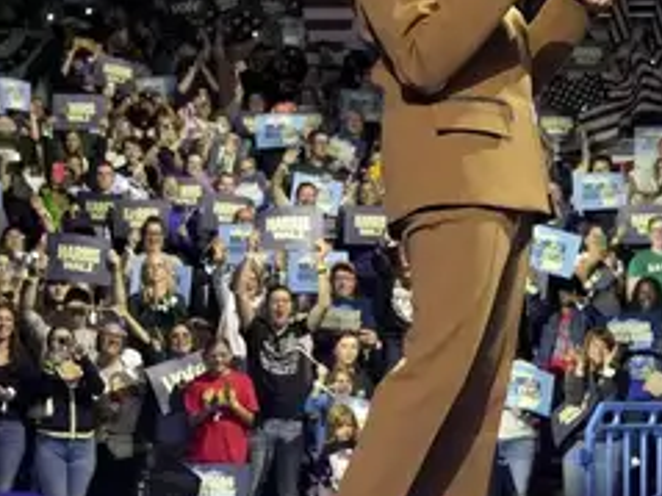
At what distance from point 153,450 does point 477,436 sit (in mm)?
4446

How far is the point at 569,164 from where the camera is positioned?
9167mm

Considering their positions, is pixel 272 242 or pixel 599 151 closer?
pixel 272 242

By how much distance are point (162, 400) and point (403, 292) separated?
114cm

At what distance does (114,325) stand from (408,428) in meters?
4.92

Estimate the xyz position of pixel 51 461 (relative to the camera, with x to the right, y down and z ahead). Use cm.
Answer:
(-112, 86, 692)

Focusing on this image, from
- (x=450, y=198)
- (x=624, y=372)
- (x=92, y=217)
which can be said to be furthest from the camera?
(x=92, y=217)

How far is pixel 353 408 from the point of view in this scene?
6.79 m

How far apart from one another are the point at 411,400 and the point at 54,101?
24.5ft

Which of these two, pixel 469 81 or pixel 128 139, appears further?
pixel 128 139

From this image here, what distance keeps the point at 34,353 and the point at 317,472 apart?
4.52 ft

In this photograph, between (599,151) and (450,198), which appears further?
(599,151)

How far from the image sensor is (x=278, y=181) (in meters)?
8.66

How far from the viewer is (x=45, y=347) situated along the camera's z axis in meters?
7.21

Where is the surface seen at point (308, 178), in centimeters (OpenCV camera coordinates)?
(-11, -34, 822)

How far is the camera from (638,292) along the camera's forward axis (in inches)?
285

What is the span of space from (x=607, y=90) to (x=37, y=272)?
392 centimetres

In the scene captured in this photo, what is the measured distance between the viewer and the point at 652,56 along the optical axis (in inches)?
412

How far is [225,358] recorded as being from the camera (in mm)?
6970

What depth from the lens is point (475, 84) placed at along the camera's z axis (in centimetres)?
251

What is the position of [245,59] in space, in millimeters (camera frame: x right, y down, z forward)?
(-552, -1224, 10836)

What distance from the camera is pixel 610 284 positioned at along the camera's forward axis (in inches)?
291

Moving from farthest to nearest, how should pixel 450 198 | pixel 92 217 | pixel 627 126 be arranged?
1. pixel 627 126
2. pixel 92 217
3. pixel 450 198
